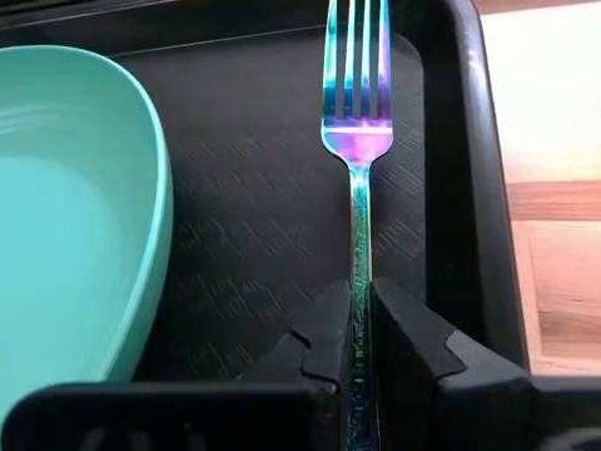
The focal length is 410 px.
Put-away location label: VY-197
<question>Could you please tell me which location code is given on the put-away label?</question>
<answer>The location code given is VY-197.</answer>
<question>Looking at this photo, is the plate seen at (x=29, y=214) farther from the camera than the fork seen at (x=356, y=149)? Return JSON.</question>
<answer>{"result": true}</answer>
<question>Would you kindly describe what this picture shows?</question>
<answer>A black gripper is at an iridescent fork over a black tray, with a turquoise dish on the left and a wood-look surface on the right.</answer>
<question>How far does the camera sit from point (x=436, y=88), in centimetres? Round it. Return JSON.</question>
<answer>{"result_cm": 16}</answer>
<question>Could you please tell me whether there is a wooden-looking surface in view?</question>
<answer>Yes, a surface with a wood-grain look is visible on the right.</answer>
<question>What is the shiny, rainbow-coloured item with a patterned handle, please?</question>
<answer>A metal fork</answer>
<question>Estimate the camera's range to the tray seen at (x=267, y=226). Report lengths in centimetres. Round it. Return JSON.</question>
<answer>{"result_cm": 15}</answer>
